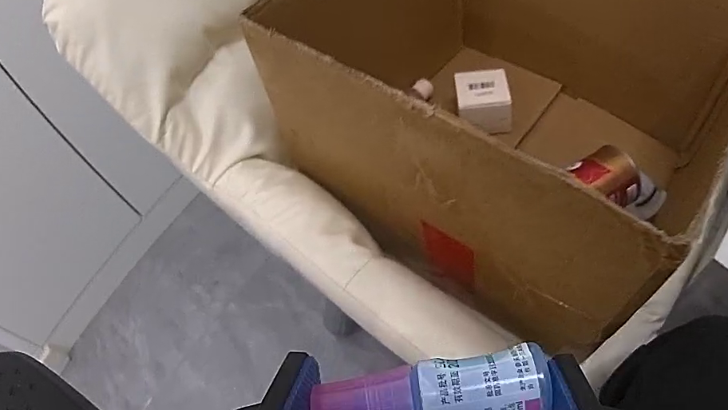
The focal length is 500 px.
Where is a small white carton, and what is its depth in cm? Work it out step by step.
Pixel: (484, 97)
Opposite edges: (457, 105), (512, 100)
Apparent size = sqrt((512 - 457)^2 + (105 - 100)^2) = 55 px
Real size: about 5.3 cm
Distance from the camera = focal length * real size / apparent size = 500 * 5.3 / 55 = 48.2 cm
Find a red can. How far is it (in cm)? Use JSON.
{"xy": [614, 173], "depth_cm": 36.4}
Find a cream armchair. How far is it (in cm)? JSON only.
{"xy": [207, 19], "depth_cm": 36.0}
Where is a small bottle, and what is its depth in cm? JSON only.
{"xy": [430, 404], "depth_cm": 10.8}
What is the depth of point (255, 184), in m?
0.37
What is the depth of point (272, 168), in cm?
38.6
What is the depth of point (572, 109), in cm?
51.2
